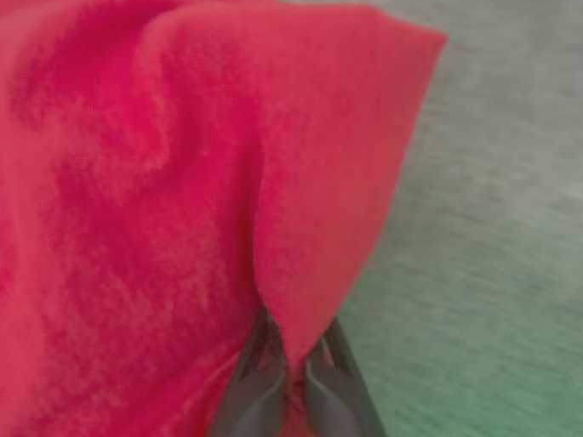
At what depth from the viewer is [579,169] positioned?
0.319 ft

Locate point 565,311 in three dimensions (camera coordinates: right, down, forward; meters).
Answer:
(0.064, 0.022, 0.096)

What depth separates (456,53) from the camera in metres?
0.104

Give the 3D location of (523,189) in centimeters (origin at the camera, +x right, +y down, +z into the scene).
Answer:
(5.5, -0.7, 9.9)

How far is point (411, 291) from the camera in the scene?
4.07 inches

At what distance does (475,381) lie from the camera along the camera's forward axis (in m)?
0.100

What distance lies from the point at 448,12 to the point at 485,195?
0.152 feet

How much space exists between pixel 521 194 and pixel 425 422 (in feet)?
0.198

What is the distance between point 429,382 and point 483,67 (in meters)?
0.078

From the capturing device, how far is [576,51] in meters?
0.099

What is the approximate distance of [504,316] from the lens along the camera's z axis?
3.89 inches

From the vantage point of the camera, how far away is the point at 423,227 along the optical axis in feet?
0.339

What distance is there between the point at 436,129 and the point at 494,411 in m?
0.070

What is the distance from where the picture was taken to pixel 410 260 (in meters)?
0.104

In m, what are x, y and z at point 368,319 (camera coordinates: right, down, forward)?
(0.020, 0.026, 0.105)

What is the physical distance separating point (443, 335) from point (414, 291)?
1.3 cm

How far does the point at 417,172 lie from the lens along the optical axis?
0.104m

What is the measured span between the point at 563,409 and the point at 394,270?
51 millimetres
